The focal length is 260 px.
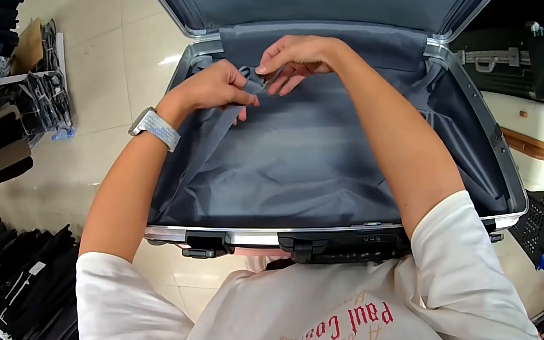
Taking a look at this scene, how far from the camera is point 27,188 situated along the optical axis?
148.1 cm

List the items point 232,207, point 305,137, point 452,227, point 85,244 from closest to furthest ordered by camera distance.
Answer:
point 452,227 < point 85,244 < point 232,207 < point 305,137

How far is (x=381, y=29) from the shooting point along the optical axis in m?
0.475

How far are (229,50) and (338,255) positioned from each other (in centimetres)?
46.2

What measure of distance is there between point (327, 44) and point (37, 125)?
58.68 inches

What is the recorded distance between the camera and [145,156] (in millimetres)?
269

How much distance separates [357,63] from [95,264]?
392 millimetres

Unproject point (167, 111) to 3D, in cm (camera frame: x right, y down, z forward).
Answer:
(-12.5, -7.2, 29.3)

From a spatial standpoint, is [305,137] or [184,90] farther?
[305,137]

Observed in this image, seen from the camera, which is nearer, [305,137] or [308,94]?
[305,137]

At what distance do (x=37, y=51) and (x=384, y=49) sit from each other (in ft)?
5.124

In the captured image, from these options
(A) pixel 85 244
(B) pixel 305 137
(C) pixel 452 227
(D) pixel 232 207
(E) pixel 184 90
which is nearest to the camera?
(C) pixel 452 227

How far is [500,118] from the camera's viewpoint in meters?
0.873

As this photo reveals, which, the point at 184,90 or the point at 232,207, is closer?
the point at 184,90

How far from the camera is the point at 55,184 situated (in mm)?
1385

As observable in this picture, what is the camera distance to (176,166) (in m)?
0.461

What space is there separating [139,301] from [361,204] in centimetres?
38.4

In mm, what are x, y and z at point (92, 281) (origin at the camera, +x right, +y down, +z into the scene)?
(-182, 113, 201)

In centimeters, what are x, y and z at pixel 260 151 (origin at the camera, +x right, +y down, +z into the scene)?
(-2.2, -3.6, 51.1)

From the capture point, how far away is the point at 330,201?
0.449 meters

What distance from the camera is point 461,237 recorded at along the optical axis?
183 millimetres

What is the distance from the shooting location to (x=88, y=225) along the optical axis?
0.236 meters

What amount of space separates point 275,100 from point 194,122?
0.193 meters
